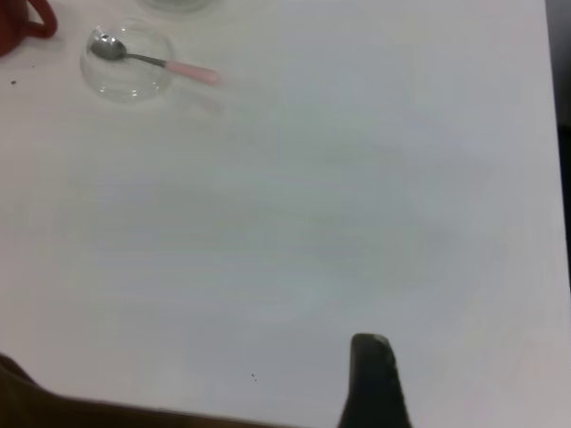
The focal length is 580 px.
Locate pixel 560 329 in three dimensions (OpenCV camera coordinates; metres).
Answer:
(0.221, 0.093, 0.474)

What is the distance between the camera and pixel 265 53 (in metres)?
0.568

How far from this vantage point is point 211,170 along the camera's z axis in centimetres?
51.0

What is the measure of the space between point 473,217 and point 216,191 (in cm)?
22.5

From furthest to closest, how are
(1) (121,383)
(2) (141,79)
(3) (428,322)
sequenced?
1. (2) (141,79)
2. (3) (428,322)
3. (1) (121,383)

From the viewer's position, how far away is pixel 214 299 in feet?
1.516

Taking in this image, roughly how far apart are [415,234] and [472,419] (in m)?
0.152

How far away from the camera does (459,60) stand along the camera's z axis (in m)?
0.581

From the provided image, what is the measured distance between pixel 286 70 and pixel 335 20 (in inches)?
3.21

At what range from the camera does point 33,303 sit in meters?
0.450

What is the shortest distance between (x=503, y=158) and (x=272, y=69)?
0.758 ft

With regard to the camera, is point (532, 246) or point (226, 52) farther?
point (226, 52)

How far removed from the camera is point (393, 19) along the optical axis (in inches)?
23.52

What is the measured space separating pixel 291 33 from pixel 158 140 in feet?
0.579

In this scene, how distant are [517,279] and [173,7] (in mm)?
412

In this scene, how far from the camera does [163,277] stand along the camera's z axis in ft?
1.530

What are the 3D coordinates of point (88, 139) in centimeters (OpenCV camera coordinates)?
(-17.5, -6.6, 51.4)

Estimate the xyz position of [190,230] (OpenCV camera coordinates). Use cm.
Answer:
(-8.0, 1.4, 48.5)

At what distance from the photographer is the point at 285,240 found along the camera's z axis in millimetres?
488

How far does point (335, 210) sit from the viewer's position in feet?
1.650

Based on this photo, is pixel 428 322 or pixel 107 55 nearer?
pixel 428 322

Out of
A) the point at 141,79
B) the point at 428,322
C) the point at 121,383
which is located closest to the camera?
the point at 121,383
